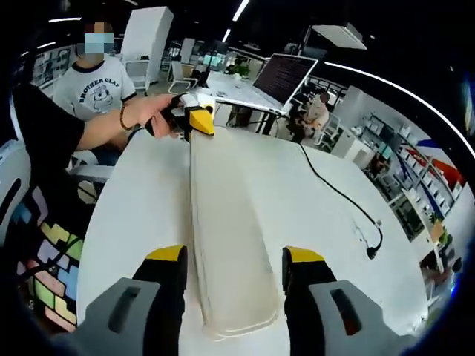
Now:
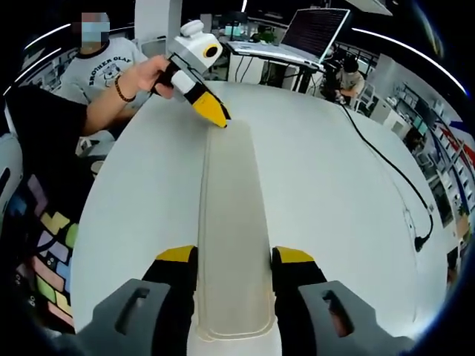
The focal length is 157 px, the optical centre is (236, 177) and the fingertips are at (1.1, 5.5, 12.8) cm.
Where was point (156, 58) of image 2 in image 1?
[159, 99]
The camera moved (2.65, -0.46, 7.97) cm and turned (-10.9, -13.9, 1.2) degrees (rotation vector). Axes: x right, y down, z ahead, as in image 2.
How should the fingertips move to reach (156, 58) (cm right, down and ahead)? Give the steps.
Match in image 1: (159, 99)
Lens distortion: too large to triangulate
Depth ≈ 15.6 cm
Right of the camera ≈ -11.7 cm
Down from the camera ≈ -17.3 cm
Offset = (right, down, depth) − fingertips = (-11.7, -17.3, 15.6) − (1.1, 5.5, 12.8) = (-12.8, -22.8, 2.8) cm
Would the fingertips close on that exact spot? no
